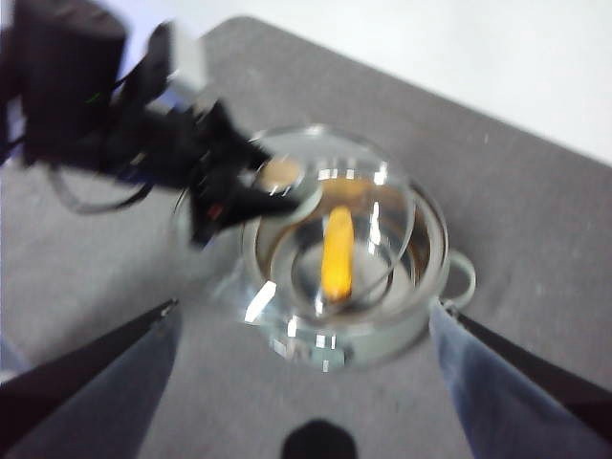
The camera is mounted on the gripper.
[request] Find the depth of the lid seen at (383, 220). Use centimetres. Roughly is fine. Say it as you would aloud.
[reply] Fifty-six centimetres
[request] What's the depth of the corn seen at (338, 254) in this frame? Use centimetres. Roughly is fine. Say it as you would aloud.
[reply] Fifty-three centimetres
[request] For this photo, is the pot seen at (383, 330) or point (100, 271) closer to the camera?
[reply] The pot seen at (383, 330)
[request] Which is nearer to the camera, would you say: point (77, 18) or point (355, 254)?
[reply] Point (77, 18)
